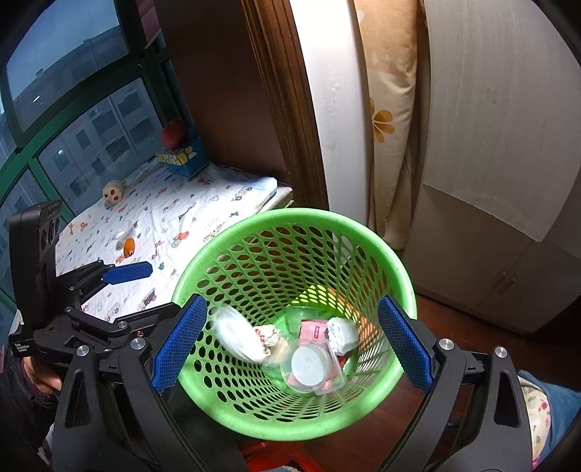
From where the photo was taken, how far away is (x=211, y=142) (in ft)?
1.671

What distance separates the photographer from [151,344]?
6.8cm

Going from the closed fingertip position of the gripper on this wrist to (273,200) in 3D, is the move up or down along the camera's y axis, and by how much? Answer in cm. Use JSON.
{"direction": "up", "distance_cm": 10.0}

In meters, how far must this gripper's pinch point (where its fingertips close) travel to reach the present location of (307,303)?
0.326

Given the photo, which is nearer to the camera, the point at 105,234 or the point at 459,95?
the point at 459,95

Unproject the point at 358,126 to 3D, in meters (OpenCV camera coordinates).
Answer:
(0.185, -0.302, 0.558)

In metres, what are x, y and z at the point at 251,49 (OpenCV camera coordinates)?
(-0.061, -0.270, 0.240)

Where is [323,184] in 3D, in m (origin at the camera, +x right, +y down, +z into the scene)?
(0.067, -0.109, 0.475)

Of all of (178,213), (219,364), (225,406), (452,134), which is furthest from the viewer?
(178,213)

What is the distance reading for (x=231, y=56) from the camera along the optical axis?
26.8 cm

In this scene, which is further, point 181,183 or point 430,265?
point 430,265

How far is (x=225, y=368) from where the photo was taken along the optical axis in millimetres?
258

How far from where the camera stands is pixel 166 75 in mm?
647

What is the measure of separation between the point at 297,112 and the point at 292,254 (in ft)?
0.768

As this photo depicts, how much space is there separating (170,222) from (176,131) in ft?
0.915

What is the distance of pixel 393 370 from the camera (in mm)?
148

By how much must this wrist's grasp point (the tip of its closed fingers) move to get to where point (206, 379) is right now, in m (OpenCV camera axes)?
(-0.097, 0.126, 0.069)

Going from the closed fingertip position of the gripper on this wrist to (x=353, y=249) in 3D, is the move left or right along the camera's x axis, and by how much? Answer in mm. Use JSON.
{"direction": "right", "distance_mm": 75}

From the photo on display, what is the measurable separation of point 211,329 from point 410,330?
27.7cm

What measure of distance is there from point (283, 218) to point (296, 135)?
0.543 ft

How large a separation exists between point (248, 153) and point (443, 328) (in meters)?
0.886

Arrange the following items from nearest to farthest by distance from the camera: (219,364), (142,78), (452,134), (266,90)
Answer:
(219,364) < (266,90) < (452,134) < (142,78)

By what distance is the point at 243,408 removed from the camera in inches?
6.80

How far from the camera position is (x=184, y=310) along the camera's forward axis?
0.303ft

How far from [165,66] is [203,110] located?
0.561 metres

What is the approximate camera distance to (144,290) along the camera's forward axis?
0.329 m

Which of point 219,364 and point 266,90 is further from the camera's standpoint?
point 266,90
